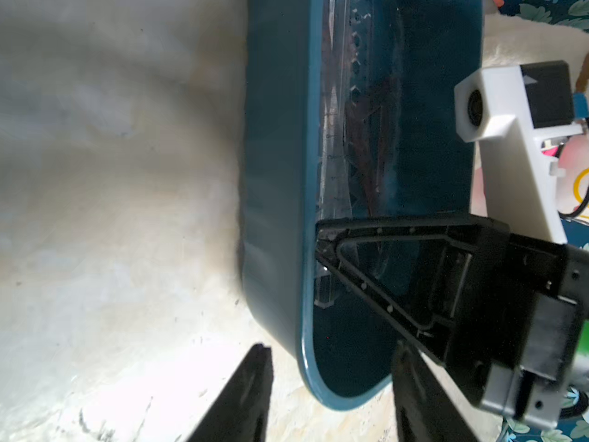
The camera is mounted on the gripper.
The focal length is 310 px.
Which one, up or down in the camera frame, makes the tool point straight at the tinted set square at 376,133?
Options: down | up
up

What offset, measured in the gripper's frame, separates the fingertips from the stencil ruler at 361,23?
Options: 1.8 centimeters right, 8.3 centimeters up, 17.9 centimeters forward | 1.8 centimeters right, 8.3 centimeters down, 17.9 centimeters forward
1.8 centimeters right, 8.3 centimeters up, 17.9 centimeters forward

From where this photo was taken, how far away is the tinted set square at 376,133?
Options: 23.8 centimeters | 12.8 centimeters
23.8 centimeters

The tinted set square at 376,133 sideways from the fingers: how far?
Options: 3.1 centimeters right | 3.1 centimeters left
3.1 centimeters right

